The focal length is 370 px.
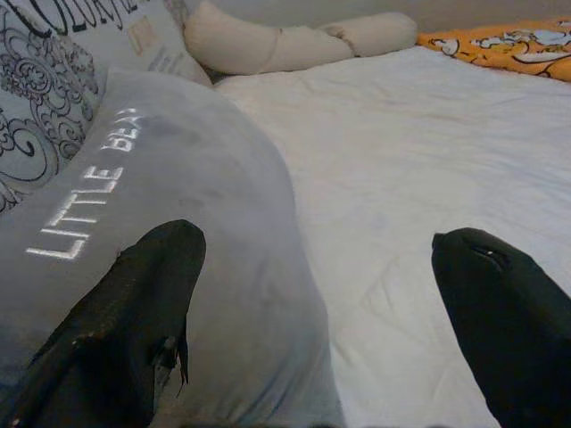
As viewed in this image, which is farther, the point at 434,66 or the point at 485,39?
the point at 485,39

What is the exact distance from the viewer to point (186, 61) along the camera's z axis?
0.93 meters

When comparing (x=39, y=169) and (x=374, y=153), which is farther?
(x=374, y=153)

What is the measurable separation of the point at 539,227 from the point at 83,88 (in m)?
0.56

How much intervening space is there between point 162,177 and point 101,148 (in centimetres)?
5.0

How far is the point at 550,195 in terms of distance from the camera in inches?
20.12

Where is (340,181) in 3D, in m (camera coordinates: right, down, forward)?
(0.080, -0.056, 0.587)

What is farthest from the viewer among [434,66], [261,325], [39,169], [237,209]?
[434,66]

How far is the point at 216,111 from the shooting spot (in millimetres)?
373

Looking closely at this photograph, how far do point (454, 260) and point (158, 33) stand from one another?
0.85m

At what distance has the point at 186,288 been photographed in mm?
92

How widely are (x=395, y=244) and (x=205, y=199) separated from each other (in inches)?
10.75

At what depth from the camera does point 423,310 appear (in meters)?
0.36

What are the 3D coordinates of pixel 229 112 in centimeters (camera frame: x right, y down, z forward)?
(-6.4, -11.0, 39.2)

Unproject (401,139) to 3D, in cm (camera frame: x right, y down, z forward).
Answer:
(21.2, -14.6, 69.7)

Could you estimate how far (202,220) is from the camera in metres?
0.24

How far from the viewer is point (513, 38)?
1.18 metres

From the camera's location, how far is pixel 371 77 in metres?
1.03

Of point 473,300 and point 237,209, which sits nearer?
point 473,300

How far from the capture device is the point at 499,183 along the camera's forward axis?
54.7 centimetres

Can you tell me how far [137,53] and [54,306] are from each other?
566 mm

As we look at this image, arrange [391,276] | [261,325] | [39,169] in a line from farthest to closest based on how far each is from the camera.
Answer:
[391,276] → [39,169] → [261,325]

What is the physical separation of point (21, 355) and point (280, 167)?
32.1cm
